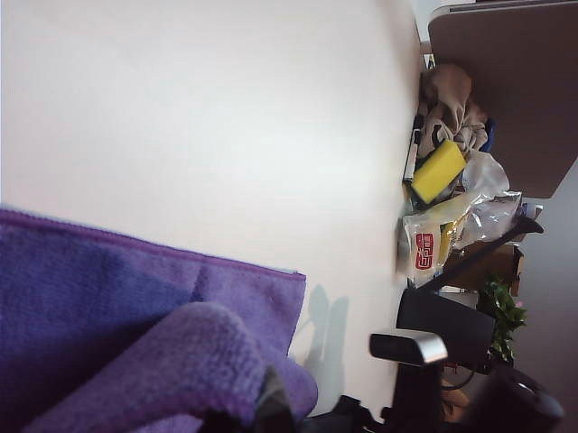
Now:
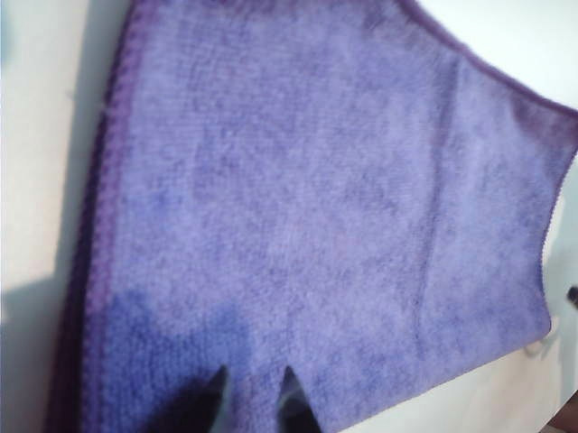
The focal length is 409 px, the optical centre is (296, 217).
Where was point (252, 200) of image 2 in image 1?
out of view
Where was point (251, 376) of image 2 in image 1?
out of view
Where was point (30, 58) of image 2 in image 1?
out of view
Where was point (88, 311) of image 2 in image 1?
out of view
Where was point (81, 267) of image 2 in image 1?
out of view
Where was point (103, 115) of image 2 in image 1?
out of view
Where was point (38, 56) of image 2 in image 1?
out of view
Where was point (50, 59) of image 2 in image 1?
out of view
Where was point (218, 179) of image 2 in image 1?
out of view
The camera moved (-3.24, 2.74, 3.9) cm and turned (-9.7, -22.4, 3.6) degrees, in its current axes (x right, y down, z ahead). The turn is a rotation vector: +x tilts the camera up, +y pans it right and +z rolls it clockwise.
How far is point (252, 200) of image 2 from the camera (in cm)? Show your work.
Same point in image 1: out of view, so can't triangulate
Depth by eye: about 12.2 cm
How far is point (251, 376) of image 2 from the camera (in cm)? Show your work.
Same point in image 1: out of view, so can't triangulate
Depth by eye: about 12.9 cm
